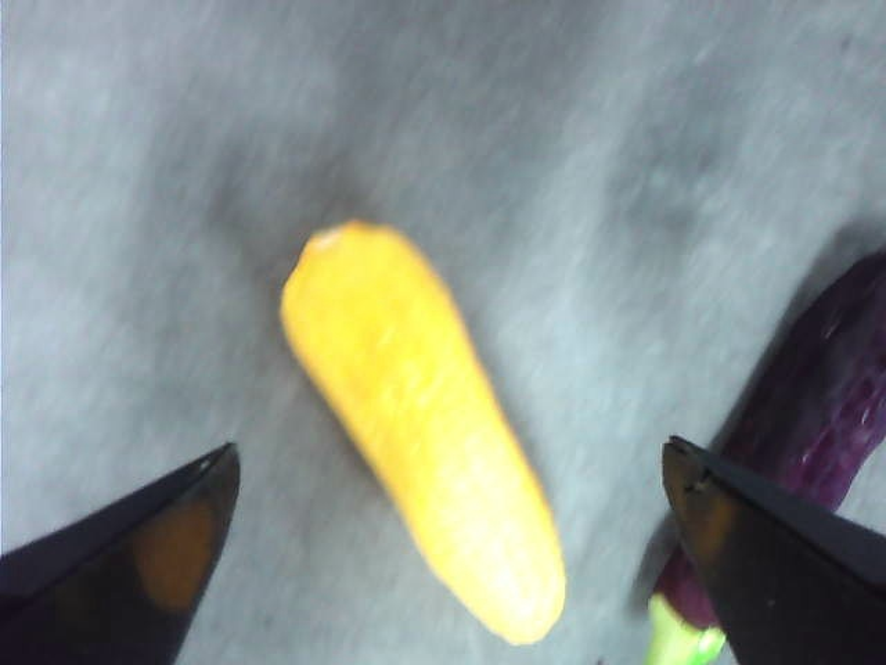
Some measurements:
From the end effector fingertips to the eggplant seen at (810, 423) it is fourteen centimetres.
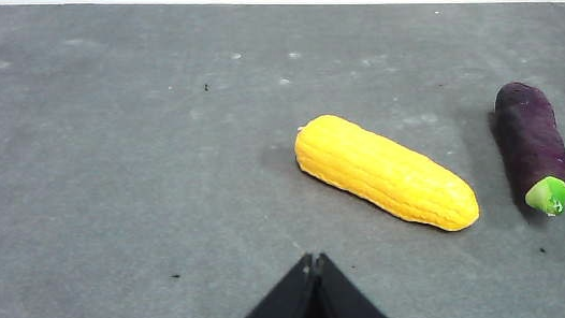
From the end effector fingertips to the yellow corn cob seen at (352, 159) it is nineteen centimetres.
